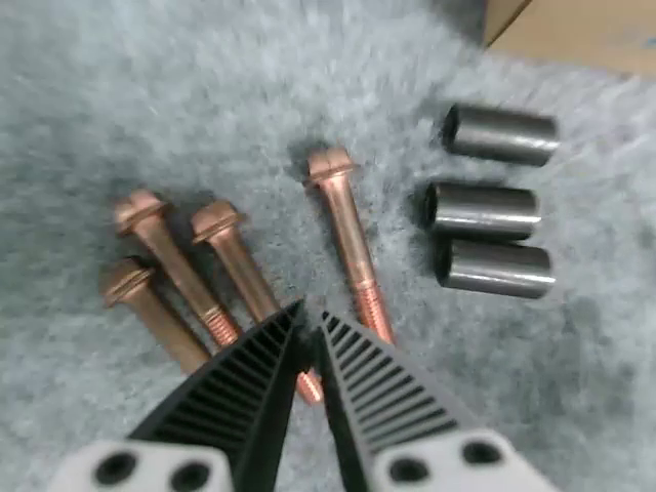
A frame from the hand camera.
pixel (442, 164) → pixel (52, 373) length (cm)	15.6
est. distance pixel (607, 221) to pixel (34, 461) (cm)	22.2
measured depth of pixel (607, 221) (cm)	17.7
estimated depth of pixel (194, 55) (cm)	17.2
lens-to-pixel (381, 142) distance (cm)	17.4
